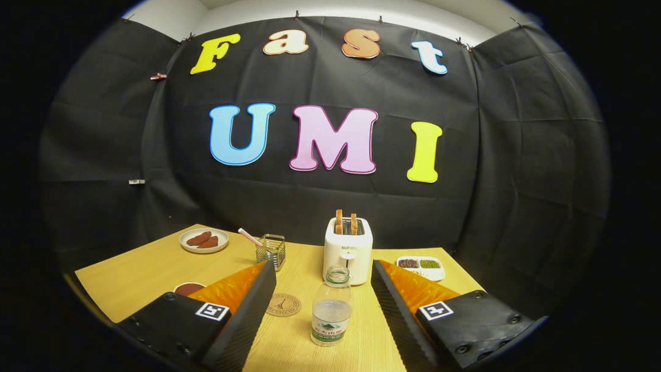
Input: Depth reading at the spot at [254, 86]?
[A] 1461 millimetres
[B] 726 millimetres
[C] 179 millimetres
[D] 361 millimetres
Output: [B]
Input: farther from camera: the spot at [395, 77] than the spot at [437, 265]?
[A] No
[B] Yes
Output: [B]
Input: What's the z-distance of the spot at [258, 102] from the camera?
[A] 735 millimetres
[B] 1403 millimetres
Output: [A]
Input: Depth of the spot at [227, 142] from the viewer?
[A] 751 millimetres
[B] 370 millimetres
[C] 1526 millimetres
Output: [A]
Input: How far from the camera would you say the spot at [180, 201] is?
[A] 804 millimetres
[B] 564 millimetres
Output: [A]
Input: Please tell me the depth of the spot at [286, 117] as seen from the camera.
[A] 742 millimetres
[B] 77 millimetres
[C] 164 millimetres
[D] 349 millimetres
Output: [A]
